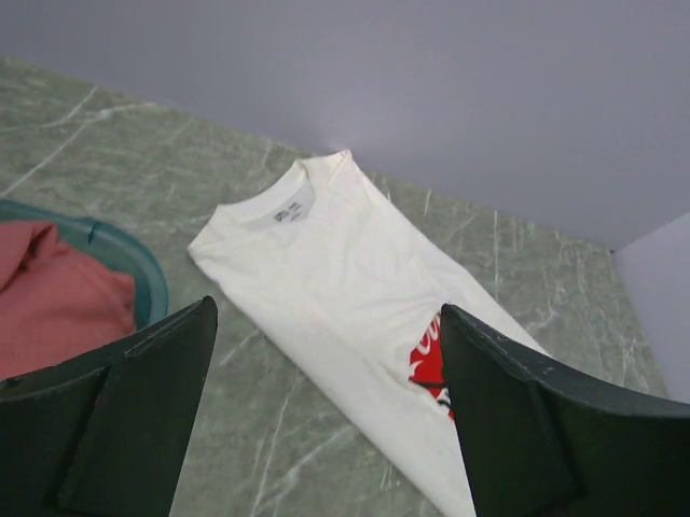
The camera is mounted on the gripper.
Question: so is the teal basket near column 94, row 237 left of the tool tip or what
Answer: Yep

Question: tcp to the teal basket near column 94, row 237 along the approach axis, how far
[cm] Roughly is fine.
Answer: Measured along the approach axis, the fingertips are short of the teal basket near column 94, row 237 by 16 cm.

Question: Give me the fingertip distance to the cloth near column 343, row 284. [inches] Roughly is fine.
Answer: Straight-line range from the fingertips to the cloth near column 343, row 284: 16 in.

